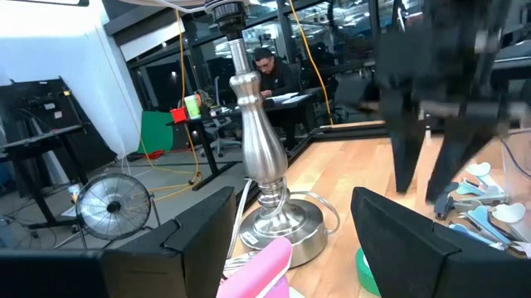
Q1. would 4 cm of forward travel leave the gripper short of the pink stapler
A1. yes

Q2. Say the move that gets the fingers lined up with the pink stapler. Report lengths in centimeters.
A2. Shift it 1.8 cm to the left and 13.9 cm down.

